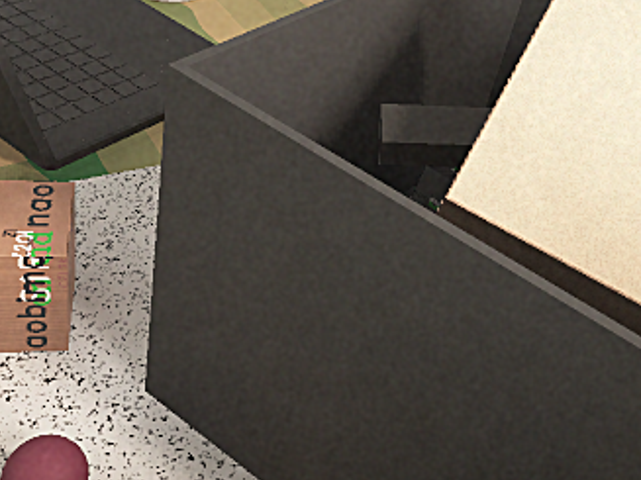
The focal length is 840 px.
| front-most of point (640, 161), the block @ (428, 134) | point (640, 161) |
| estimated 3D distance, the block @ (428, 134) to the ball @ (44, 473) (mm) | 250 |
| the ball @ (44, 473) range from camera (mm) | 420 |
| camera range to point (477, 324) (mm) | 322 |
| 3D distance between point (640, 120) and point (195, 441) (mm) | 295 |
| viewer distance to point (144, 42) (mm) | 770 |
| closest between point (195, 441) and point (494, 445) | point (494, 445) |
